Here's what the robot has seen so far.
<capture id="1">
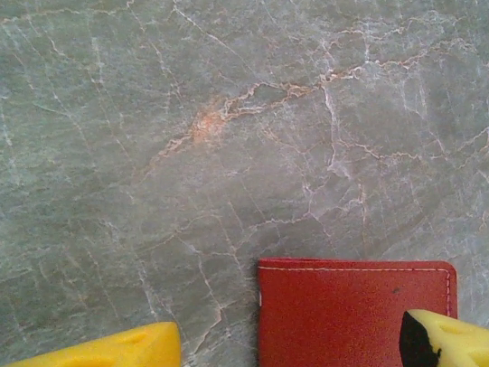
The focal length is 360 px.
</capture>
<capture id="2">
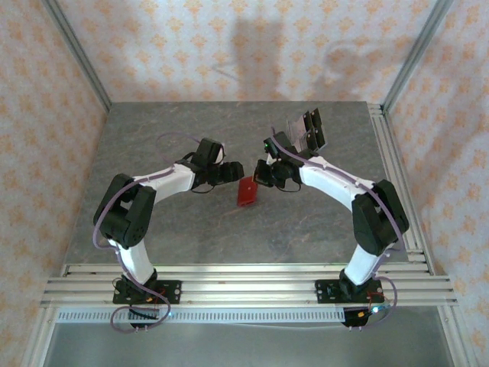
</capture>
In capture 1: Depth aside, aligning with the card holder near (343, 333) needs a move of 21 millimeters to the right and 36 millimeters down.
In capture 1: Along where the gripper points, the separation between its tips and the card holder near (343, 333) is 32 millimeters.
